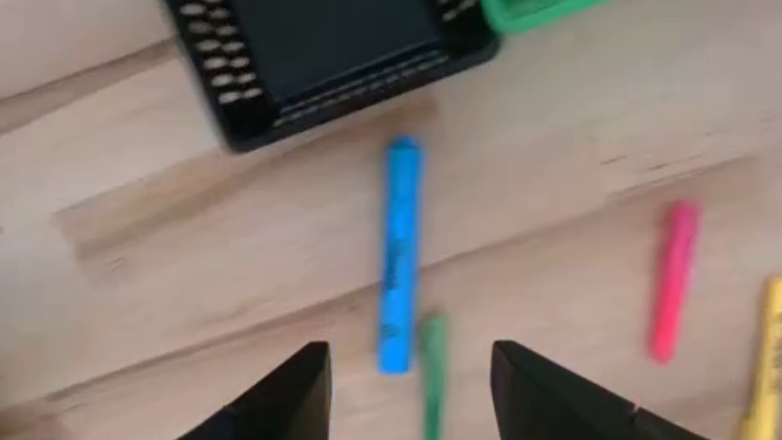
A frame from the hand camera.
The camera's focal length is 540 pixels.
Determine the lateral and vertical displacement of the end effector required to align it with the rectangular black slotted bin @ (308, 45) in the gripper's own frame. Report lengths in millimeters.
left: 37 millimeters; up: 71 millimeters
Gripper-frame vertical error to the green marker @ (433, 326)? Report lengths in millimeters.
down: 69 millimeters
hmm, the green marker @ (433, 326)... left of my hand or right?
right
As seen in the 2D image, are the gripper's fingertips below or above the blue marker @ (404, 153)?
below
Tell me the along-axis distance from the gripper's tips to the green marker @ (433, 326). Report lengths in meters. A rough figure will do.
~0.17 meters
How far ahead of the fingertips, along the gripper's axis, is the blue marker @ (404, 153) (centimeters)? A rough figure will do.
~16 centimeters
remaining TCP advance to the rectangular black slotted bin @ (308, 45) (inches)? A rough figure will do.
~7 inches
